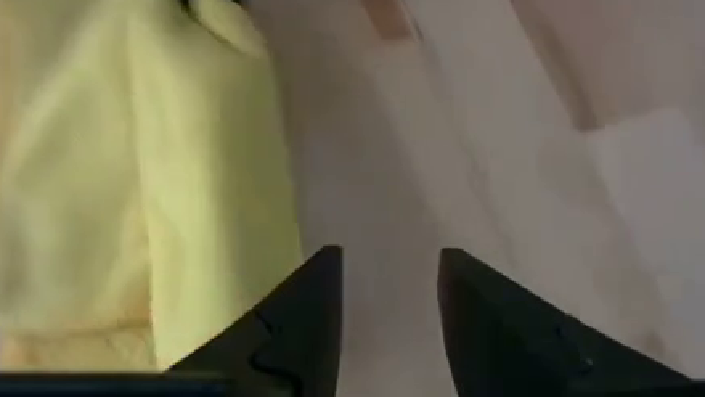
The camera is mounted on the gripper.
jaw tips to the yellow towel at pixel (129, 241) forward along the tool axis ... 45 millimetres
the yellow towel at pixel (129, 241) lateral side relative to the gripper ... Left
